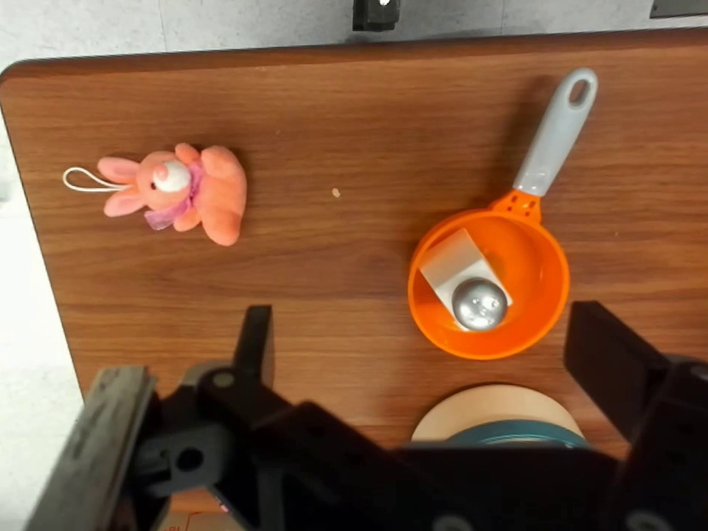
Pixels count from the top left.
<question>How far is the point at (215,299) to the point at (57,59) (centimetres)? Digits only.</question>
<answer>16.3</answer>
<question>what depth is the point at (57,59) at
I need it in centimetres. Digits only.</question>
<answer>28.4</answer>
<question>Could you check which is nearer to the camera, the point at (509,21) or the point at (402,212)?</question>
<answer>point at (402,212)</answer>
<question>Estimate the distance from the camera to the point at (356,230). I need it in centimetres. Digits only.</question>
<answer>32.1</answer>
<question>How far off is the point at (601,289) from whoever took this picture (centimetres)? Digits only.</question>
<answer>33.6</answer>
<question>Is the point at (215,299) more distant from the camera than 70 cm? (yes/no)</question>
<answer>no</answer>
<question>Find the depth of the point at (73,462). I need it in centimetres. Digits only.</question>
<answer>8.7</answer>
